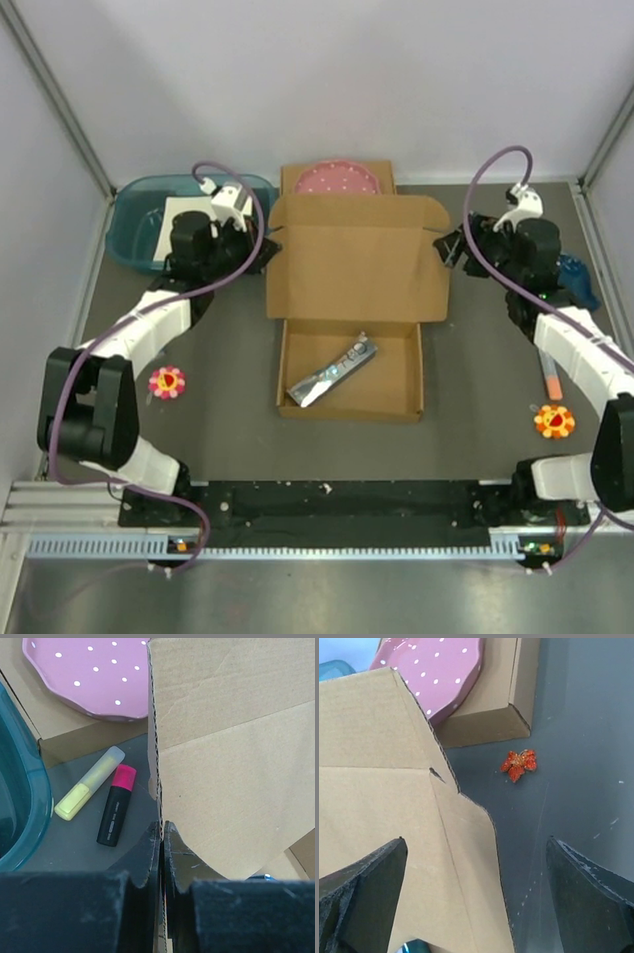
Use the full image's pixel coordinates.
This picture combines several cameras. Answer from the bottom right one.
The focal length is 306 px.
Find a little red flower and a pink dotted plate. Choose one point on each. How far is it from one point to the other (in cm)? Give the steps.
Little red flower: pixel (519, 762), depth ≈ 36.6 cm
Pink dotted plate: pixel (433, 661), depth ≈ 40.0 cm
Gap across the image ≈ 17.6 cm
Depth gap = 40.0 − 36.6 = 3.4 cm
Total distance = √(gap across the image² + depth gap²) = √(17.6² + 3.4²) = 17.9 cm
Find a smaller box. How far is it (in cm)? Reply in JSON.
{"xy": [519, 684], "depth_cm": 34.5}
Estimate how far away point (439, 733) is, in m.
0.405
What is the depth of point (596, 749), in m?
0.333
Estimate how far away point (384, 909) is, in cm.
11.6
